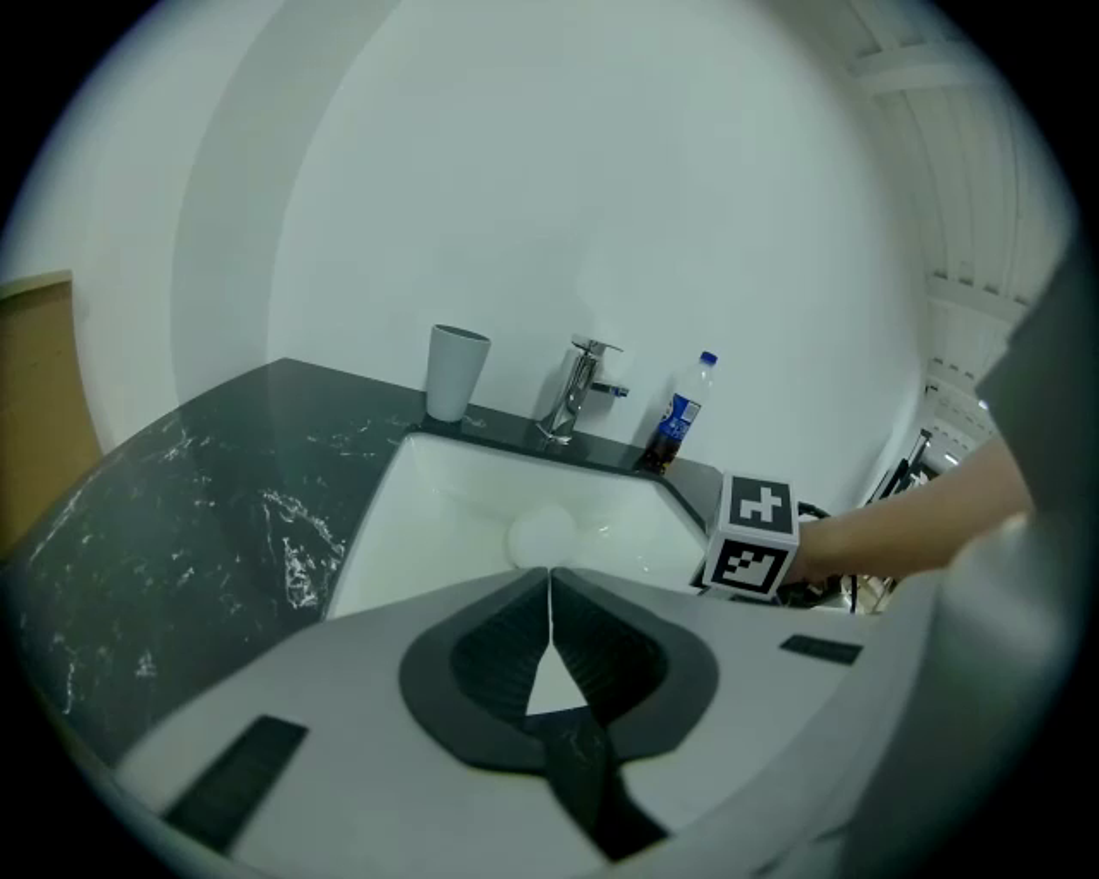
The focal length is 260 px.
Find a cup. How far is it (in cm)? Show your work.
Location: (455, 373)
Opposite edges: (428, 370), (477, 380)
Apparent size = sqrt((477 - 428)^2 + (380 - 370)^2) = 50 px
True size ≈ 6.9 cm
Distance = focal length * true size / apparent size = 260 * 6.9 / 50 = 35.9 cm
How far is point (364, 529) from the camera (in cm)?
19.4
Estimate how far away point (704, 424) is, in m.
0.64
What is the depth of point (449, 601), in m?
0.07
